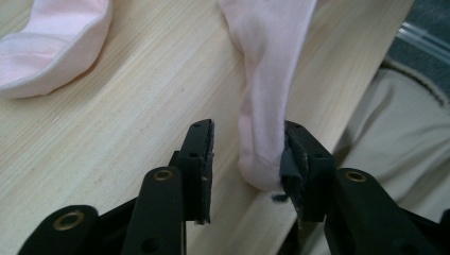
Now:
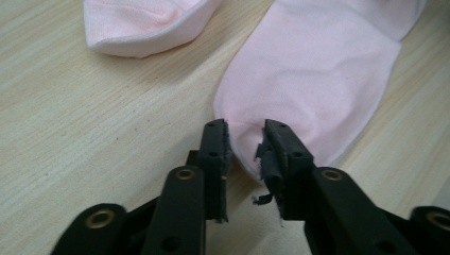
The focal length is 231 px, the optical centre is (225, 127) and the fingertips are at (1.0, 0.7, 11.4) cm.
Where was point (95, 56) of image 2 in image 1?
[5, 102]
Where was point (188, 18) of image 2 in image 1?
[67, 53]
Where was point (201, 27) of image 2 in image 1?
[92, 55]
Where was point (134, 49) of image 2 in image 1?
[31, 89]
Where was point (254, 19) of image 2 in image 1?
[148, 35]
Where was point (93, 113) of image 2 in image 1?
[8, 152]
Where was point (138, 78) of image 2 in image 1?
[47, 112]
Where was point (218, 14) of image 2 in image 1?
[113, 39]
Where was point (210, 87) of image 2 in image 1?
[112, 106]
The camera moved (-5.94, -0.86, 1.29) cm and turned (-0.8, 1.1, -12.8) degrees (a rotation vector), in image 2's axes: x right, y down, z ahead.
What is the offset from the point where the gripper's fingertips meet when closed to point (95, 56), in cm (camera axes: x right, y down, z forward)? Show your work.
Match in image 1: (5, 102)
Lens distortion: small
With the camera's turn undone = (5, 102) rotated by (0.8, -1.1, 12.8) degrees = (7, 49)
Shift in x = 7 - 95 = -88 px
Pixels from centre = 7 - 225 = -218 px
Depth = (focal length · move right - pixels from centre · move ahead) / shift = (231 · (-5.94) - (-218) · 1.29) / (-88) = (-1372.14 - (-281.22)) / (-88) = -1090.92 / (-88) = 12.4 cm
Right of the camera = (x - centre x) · depth / focal length = (95 - 225) · 12.4 / 231 = -7.0 cm
Down from the camera = (y - centre y) · depth / focal length = (56 - 127) · 12.4 / 231 = -3.8 cm
Offset = (right, down, depth) - fingertips = (-7.0, -3.8, 12.4) - (1.0, 0.7, 11.4) = (-8.0, -4.5, 1.0) cm
Between the fingers? no
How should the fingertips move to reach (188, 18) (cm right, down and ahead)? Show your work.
Match in image 1: (67, 53)
Lens distortion: small
With the camera's turn undone = (67, 53) rotated by (0.8, -1.1, 12.8) degrees = (81, 14)
Shift in x = 81 - 188 = -107 px
Pixels from centre = 81 - 225 = -144 px
Depth = (focal length · move right - pixels from centre · move ahead) / shift = (231 · (-5.94) - (-144) · 1.29) / (-107) = (-1372.14 - (-185.76)) / (-107) = -1186.38 / (-107) = 11.1 cm
Right of the camera = (x - centre x) · depth / focal length = (188 - 225) · 11.1 / 231 = -1.8 cm
Down from the camera = (y - centre y) · depth / focal length = (18 - 127) · 11.1 / 231 = -5.2 cm
Offset = (right, down, depth) - fingertips = (-1.8, -5.2, 11.1) - (1.0, 0.7, 11.4) = (-2.8, -5.9, -0.3) cm
Between the fingers? no
